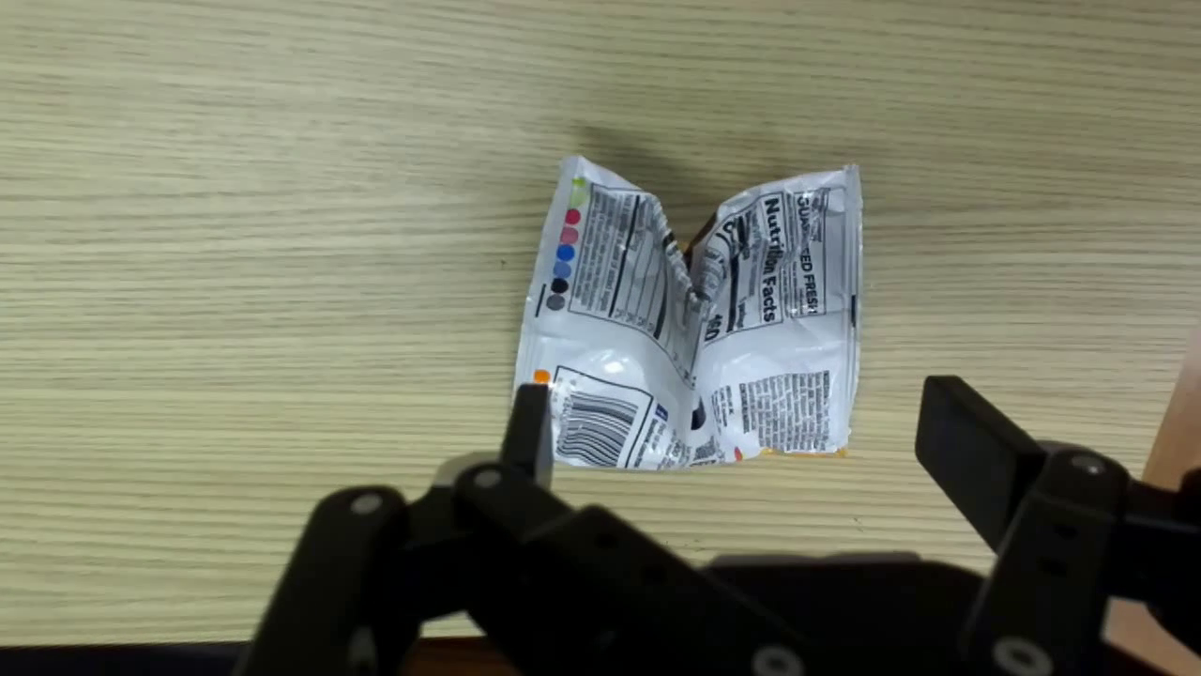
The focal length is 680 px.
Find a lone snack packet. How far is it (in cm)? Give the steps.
Position in the image: (615, 358)
Edge pixels: (526, 310), (858, 321)
Apparent size = √((858 - 526)² + (321 - 310)²) = 332 px
True size ≈ 11.1 cm
Distance from the camera = focal length × true size / apparent size = 680 × 11.1 / 332 = 22.7 cm
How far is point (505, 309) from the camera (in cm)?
25.0
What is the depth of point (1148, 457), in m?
0.290
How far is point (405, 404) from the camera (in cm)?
26.2
